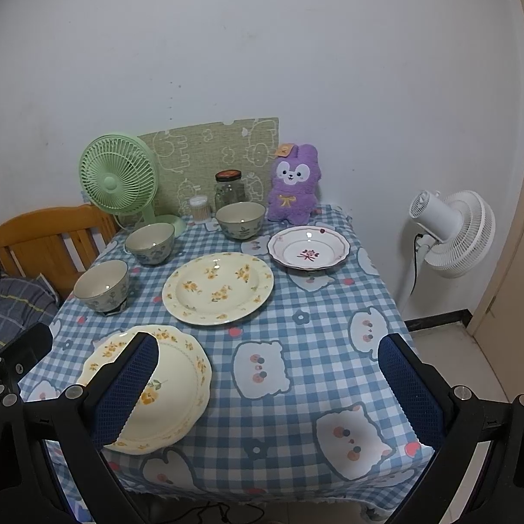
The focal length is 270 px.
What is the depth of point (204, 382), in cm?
31.0
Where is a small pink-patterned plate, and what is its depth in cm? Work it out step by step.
Position in the image: (309, 248)
Edges: (268, 248), (349, 248)
Size in pixels = 349 - 268 = 81 px
Real size: about 17.4 cm
Depth = focal length * real size / size in pixels = 270 * 17.4 / 81 = 58.0 cm
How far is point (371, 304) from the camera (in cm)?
44.4
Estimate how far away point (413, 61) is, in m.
0.539
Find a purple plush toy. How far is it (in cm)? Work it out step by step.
Position in the image: (292, 200)
Edges: (272, 179), (316, 187)
Size in pixels = sqrt((316 - 272)^2 + (187 - 179)^2) = 45 px
Real size: about 12.0 cm
Depth = focal length * real size / size in pixels = 270 * 12.0 / 45 = 72.0 cm
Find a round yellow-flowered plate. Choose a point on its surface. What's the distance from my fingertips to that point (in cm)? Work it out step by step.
Where the fingertips would meet: at (270, 332), depth: about 12.9 cm
Round yellow-flowered plate: at (216, 289), depth: about 50.4 cm
Ahead = object depth - fingertip depth = 50.4 - 12.9 = 37.5 cm
Right of the fingertips: about -10.1 cm
Down from the fingertips: about 2.1 cm
Total distance = sqrt(ahead^2 + right^2 + down^2) = sqrt(37.5^2 + (-10.1)^2 + 2.1^2) = 38.9 cm
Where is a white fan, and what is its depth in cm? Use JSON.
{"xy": [457, 223], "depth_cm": 62.8}
